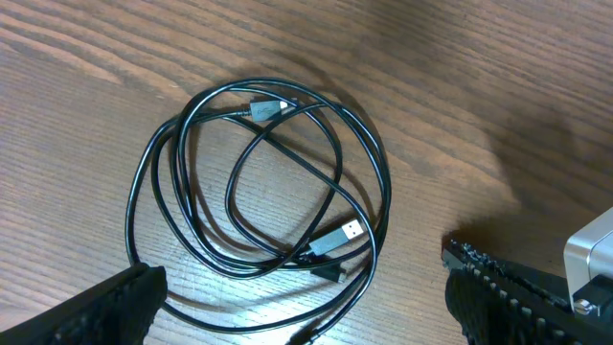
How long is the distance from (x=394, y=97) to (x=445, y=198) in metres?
0.086

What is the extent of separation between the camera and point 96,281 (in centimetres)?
23.1

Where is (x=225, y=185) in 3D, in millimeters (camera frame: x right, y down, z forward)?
(-61, 9, 229)

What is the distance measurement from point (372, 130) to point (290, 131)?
2.36 inches

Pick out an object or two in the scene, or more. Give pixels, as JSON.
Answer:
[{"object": "black cable", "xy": [259, 182]}]

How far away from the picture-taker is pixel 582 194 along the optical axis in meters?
0.238

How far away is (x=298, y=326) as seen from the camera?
238mm

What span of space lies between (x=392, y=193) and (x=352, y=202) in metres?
0.034

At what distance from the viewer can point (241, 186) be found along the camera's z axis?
0.230m

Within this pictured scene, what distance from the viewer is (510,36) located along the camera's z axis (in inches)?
8.98

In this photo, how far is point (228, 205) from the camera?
0.226m

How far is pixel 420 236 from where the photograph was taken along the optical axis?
0.776 ft

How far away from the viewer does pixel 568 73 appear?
23.1 cm

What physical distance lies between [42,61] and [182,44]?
0.100 m

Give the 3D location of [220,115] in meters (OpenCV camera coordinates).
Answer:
(-0.062, -0.041, 0.221)
